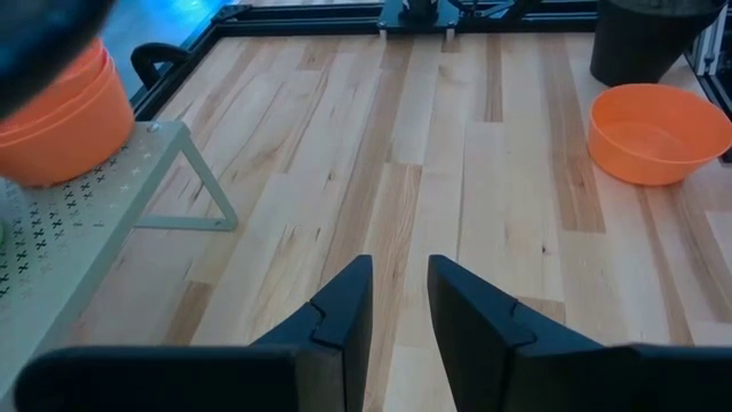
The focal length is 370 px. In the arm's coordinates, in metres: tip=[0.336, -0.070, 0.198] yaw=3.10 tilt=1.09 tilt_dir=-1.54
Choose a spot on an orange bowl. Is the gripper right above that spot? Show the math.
Orange bowl: at (659, 129)
Going straight down, the gripper lands: below the picture
Offset right in the picture ≈ 0.284 m
Offset up in the picture ≈ 0.275 m
Picture right, in the arm's axes = (cos(yaw), sin(yaw)) = (cos(3.10), sin(3.10)) = (-0.999, 0.042)
Picture up, in the arm's axes = (-sin(yaw), cos(yaw)) = (-0.042, -0.999)
Move = offset right * picture right + offset up * picture up = 0.284 * (-0.999, 0.042) + 0.275 * (-0.042, -0.999) = (-0.295, -0.263) m
Target = tip + move = (0.336, -0.070) + (-0.295, -0.263) = (0.041, -0.333) m
Length of the move = sqrt((-0.295)^2 + (-0.263)^2) = 0.395 m
Lined up (within 0.02 m)? 0.395 >= 0.02, so no
